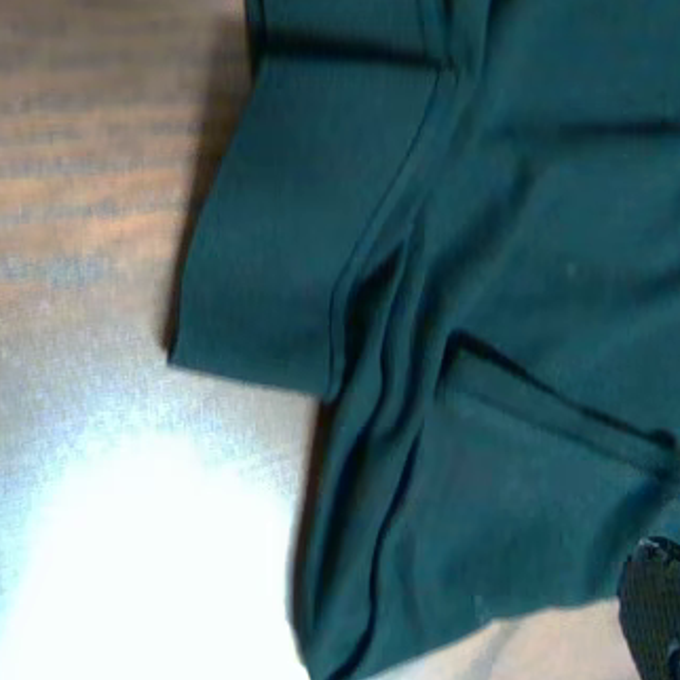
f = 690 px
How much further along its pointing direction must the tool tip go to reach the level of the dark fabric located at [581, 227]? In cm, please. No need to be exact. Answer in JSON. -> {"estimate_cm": 22}
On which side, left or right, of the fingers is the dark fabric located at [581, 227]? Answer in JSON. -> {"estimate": "right"}
